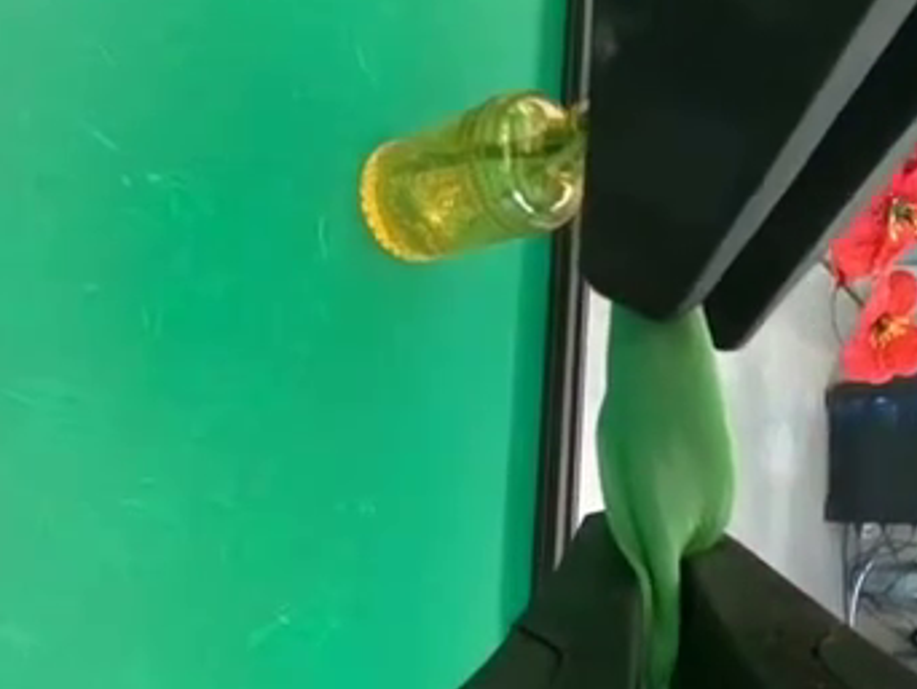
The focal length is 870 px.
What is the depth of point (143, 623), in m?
0.35
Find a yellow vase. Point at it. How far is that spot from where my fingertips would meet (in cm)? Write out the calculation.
Where the fingertips would meet: at (631, 559), depth ≈ 10.9 cm
Yellow vase: at (475, 183), depth ≈ 40.1 cm
Ahead = object depth − fingertip depth = 40.1 − 10.9 = 29.2 cm
Right of the fingertips ≈ -4.3 cm
Down from the fingertips ≈ -12.4 cm
Total distance = √(ahead² + right² + down²) = √(29.2² + (-4.3)² + (-12.4)²) = 32.0 cm
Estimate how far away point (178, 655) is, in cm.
35.8
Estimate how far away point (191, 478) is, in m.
0.37
